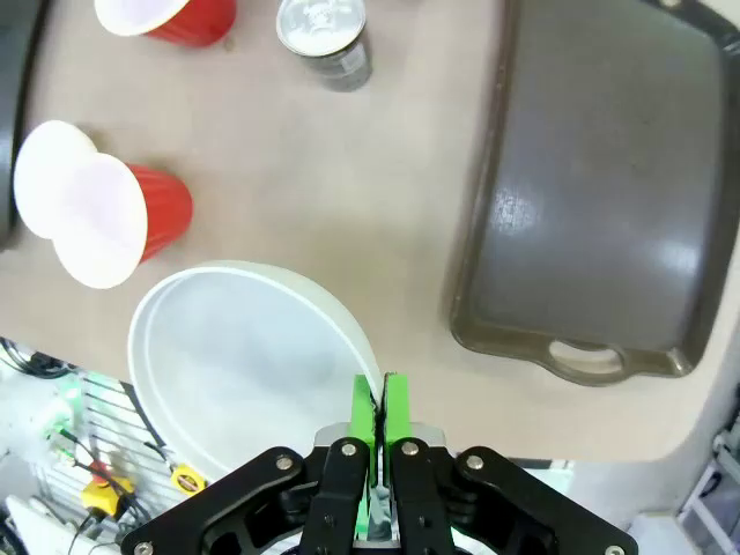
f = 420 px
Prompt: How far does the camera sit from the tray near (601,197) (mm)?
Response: About 331 mm.

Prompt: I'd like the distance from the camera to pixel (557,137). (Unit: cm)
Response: About 32.1 cm.

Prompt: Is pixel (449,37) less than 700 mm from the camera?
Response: Yes.

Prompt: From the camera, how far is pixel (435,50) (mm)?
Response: About 309 mm.

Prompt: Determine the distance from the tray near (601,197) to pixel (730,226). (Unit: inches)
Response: About 6.3 in.

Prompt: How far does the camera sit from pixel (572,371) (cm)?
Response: About 34.7 cm.

